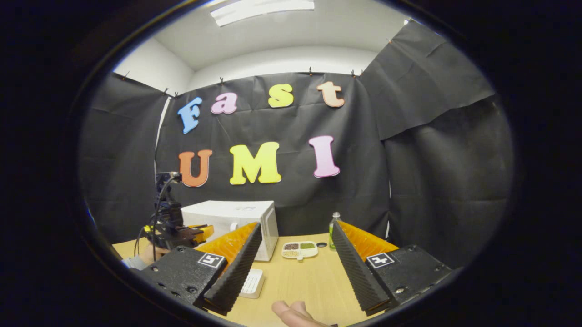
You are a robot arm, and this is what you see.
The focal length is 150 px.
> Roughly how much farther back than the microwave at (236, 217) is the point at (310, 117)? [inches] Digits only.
17.9
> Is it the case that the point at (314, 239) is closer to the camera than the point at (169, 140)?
yes
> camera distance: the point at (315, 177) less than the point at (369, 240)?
no
